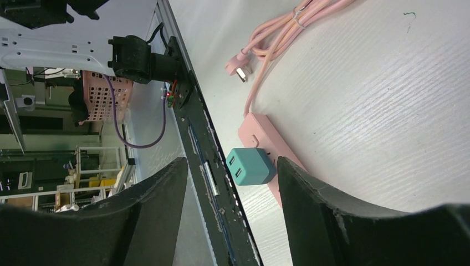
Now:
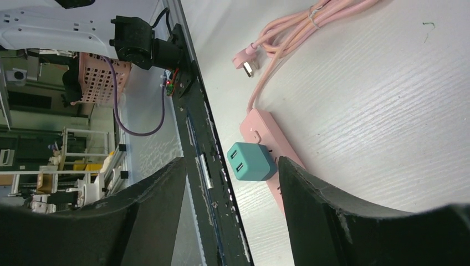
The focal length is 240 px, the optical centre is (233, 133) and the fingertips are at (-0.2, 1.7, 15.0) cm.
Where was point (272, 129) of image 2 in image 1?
[269, 132]
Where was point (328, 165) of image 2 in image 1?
[327, 163]
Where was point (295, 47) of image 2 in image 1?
[284, 49]
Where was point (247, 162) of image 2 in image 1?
[245, 167]
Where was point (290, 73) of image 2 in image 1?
[281, 75]
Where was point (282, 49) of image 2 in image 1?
[271, 52]
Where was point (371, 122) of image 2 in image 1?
[363, 116]
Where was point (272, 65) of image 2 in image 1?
[264, 68]
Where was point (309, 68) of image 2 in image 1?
[299, 69]
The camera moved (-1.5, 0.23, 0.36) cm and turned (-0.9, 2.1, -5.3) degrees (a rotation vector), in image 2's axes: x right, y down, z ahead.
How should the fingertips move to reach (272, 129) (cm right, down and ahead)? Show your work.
In image 1: (269, 132)
Lens distortion: small
Corrected for the turn = (269, 132) rotated by (0.9, -2.1, 5.3) degrees = (260, 131)
Shift in x = 260 - 272 = -12 px
Pixels from centre = 260 - 233 = 27 px
Depth = (focal length × move right - pixels from centre × move ahead) / shift = (240 × (-1.5) - 27 × 0.36) / (-12) = (-360 - 9.72) / (-12) = -369.72 / (-12) = 30.8 cm
Right of the camera = (x - centre x) × depth / focal length = (272 - 233) × 30.8 / 240 = 5.0 cm
Down from the camera = (y - centre y) × depth / focal length = (129 - 133) × 30.8 / 240 = -0.5 cm
From the fingertips = (right, down, depth) - fingertips = (5.0, -0.5, 30.8) - (-0.2, 1.7, 15.0) = (5.2, -2.2, 15.8) cm
Would the fingertips close on that exact spot? no
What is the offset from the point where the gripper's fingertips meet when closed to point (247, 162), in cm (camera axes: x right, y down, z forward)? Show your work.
In image 1: (245, 167)
Lens distortion: small
Corrected for the turn = (245, 167) rotated by (0.9, -2.1, 5.3) degrees = (233, 164)
Shift in x = 233 - 247 = -14 px
Pixels from centre = 233 - 233 = 0 px
Depth = (focal length × move right - pixels from centre × move ahead) / shift = (240 × (-1.5) - 0 × 0.36) / (-14) = (-360 - 0) / (-14) = -360 / (-14) = 25.7 cm
Right of the camera = (x - centre x) × depth / focal length = (247 - 233) × 25.7 / 240 = 1.5 cm
Down from the camera = (y - centre y) × depth / focal length = (162 - 133) × 25.7 / 240 = 3.1 cm
From the fingertips = (right, down, depth) - fingertips = (1.5, 3.1, 25.7) - (-0.2, 1.7, 15.0) = (1.7, 1.4, 10.7) cm
Would the fingertips close on that exact spot? no
